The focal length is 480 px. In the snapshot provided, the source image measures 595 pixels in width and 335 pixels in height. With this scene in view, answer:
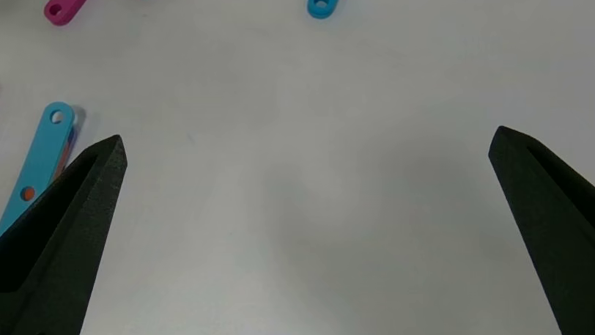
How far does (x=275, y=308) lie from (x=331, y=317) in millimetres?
30

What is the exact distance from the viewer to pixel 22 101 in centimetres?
30.5

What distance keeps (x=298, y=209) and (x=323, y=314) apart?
0.060m

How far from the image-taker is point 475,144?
11.25 inches

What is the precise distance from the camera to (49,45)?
31.6 cm

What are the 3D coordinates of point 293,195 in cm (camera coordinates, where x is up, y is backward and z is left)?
(-1.6, -28.0, 0.3)

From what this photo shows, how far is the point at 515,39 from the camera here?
30.6 cm

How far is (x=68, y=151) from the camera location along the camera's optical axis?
292mm

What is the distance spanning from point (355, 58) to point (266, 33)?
0.061 m

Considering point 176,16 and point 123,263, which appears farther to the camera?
point 176,16

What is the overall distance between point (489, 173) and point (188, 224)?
177 mm

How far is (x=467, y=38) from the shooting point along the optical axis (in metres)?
0.307

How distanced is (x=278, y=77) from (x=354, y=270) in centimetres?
12.8

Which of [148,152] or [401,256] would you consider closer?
[401,256]

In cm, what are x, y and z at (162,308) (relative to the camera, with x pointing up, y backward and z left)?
(-7.9, -26.3, 7.6)

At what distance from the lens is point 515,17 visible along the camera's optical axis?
31.0 cm

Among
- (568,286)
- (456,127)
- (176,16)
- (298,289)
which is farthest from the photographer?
(176,16)

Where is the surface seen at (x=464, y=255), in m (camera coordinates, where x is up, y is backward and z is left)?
(-0.048, -0.267, -0.091)

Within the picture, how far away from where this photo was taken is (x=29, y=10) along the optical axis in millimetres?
326

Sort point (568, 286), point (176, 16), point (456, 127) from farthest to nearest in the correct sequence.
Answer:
point (176, 16) > point (456, 127) > point (568, 286)

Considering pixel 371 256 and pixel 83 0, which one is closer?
pixel 371 256

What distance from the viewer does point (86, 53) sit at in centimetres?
31.3

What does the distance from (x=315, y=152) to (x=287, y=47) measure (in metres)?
0.075
